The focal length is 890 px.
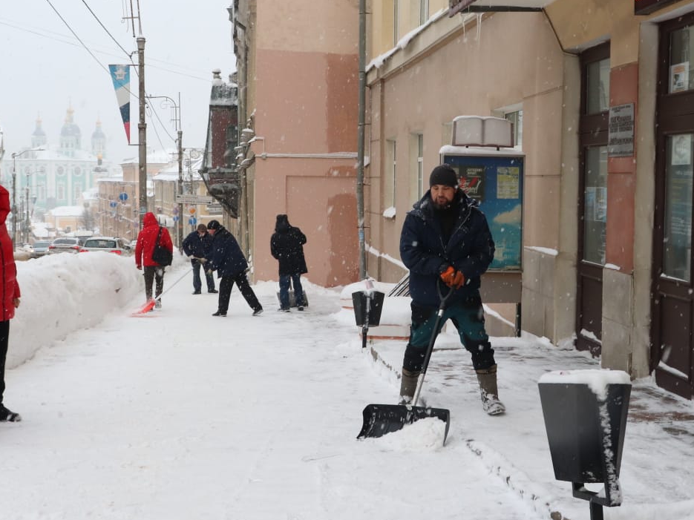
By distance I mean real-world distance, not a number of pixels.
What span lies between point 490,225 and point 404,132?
756cm

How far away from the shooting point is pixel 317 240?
859 inches

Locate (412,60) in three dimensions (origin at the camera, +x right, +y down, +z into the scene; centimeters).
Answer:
(117, -356, 1571)

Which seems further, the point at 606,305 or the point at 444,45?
the point at 444,45

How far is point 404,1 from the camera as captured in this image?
56.2ft

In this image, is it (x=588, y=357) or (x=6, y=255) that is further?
(x=588, y=357)

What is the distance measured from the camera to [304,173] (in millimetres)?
21832

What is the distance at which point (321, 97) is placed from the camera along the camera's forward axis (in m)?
21.8

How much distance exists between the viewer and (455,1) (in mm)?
9259

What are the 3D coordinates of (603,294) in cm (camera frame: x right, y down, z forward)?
(231, 31, 792)

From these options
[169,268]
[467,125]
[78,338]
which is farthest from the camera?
[169,268]

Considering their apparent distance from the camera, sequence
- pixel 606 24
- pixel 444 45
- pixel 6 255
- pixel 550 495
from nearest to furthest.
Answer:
pixel 550 495
pixel 6 255
pixel 606 24
pixel 444 45

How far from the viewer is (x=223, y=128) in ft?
131

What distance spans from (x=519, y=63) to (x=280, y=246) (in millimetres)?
6180

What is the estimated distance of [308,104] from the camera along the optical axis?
21.7m

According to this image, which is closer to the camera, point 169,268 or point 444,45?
point 444,45

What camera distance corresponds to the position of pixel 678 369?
6993mm

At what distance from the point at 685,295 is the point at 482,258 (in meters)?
1.82

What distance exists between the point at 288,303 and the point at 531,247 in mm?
6165

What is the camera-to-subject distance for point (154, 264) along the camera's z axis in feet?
53.2

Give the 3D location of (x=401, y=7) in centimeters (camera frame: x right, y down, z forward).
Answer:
(109, -500, 1741)

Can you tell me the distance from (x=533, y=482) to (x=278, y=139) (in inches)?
693

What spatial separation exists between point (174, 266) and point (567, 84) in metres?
28.6
